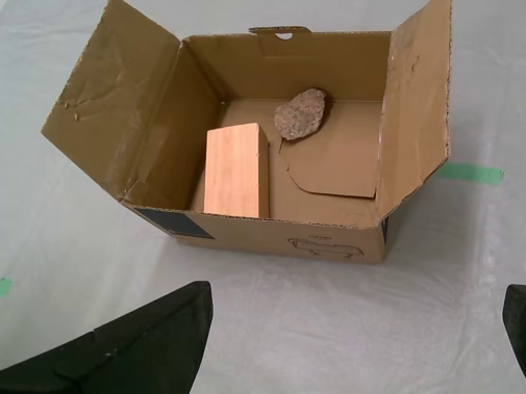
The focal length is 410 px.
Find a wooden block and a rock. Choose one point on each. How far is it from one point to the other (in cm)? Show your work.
Wooden block: at (236, 149), depth ≈ 42.3 cm
Rock: at (299, 117), depth ≈ 44.9 cm
Offset across the image ≈ 7.5 cm
Depth offset = 44.9 − 42.3 = 2.6 cm
Distance = √(offset across the image² + depth offset²) = √(7.5² + 2.6²) = 7.9 cm
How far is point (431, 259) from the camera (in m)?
0.385
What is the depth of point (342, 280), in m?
0.394
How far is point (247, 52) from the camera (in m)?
0.423
